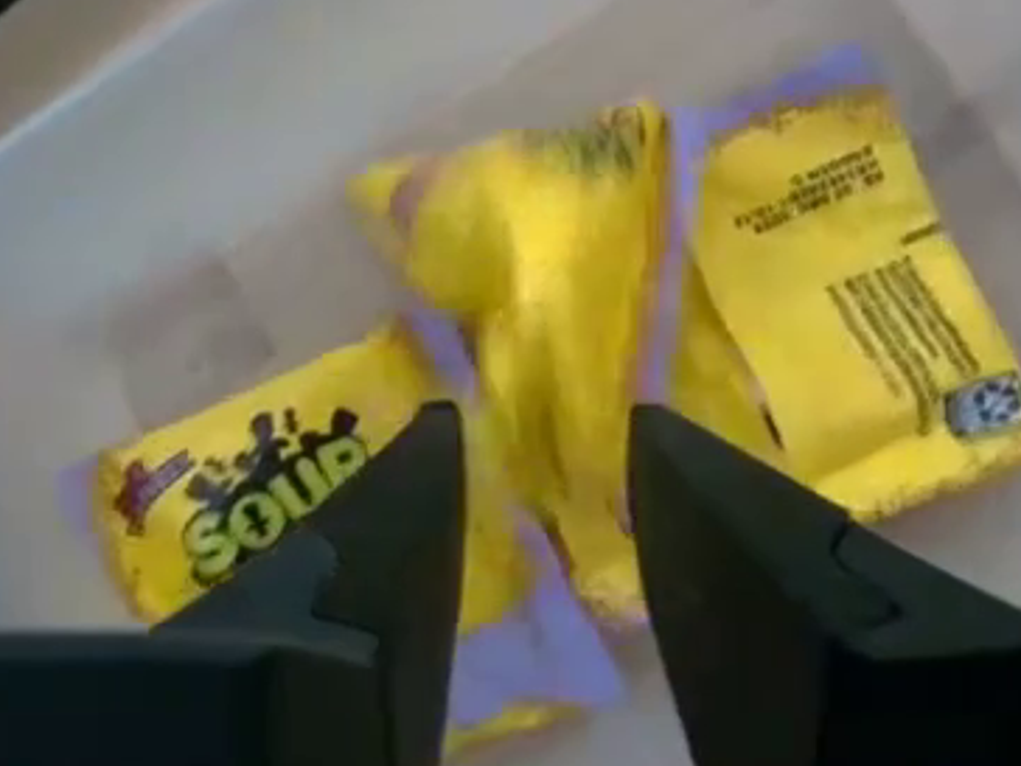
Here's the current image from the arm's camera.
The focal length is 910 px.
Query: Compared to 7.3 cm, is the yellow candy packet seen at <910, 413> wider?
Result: No
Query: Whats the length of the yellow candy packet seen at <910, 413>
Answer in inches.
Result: 2.9 in
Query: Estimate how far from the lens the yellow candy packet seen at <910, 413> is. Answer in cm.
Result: 14.6 cm
